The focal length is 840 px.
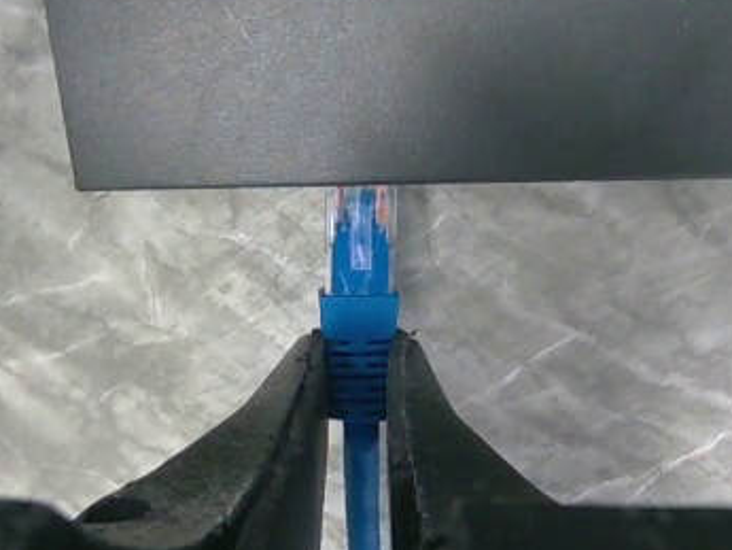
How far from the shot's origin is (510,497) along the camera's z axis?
80mm

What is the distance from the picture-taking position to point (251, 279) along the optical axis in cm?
15.8

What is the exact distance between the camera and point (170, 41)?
0.120 meters

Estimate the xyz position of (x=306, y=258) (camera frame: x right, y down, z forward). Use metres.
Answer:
(-0.011, -0.003, 0.155)

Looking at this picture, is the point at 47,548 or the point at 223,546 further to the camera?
the point at 223,546

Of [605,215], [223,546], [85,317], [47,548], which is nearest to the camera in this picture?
[47,548]

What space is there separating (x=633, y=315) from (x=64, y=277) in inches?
4.26

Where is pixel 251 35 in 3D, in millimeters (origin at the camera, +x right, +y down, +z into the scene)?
(-16, -34, 118)

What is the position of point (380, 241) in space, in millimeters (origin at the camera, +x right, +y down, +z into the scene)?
(2, -6, 137)

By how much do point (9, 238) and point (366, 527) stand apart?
88 mm

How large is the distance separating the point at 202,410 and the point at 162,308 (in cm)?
2.3

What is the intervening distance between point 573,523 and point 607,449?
131mm

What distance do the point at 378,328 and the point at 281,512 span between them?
5.9cm

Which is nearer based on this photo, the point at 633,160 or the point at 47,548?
the point at 47,548

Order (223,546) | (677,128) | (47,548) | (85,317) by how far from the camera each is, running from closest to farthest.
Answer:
(47,548) < (223,546) < (677,128) < (85,317)

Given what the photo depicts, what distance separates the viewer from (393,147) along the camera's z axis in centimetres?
12.1

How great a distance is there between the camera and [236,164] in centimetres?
12.5

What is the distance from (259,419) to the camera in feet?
0.341

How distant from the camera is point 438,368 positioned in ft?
0.518

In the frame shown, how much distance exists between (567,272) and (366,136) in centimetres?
4.9

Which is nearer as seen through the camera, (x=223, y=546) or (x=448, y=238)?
(x=223, y=546)

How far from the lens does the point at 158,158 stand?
127mm

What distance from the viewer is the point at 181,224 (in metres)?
0.157
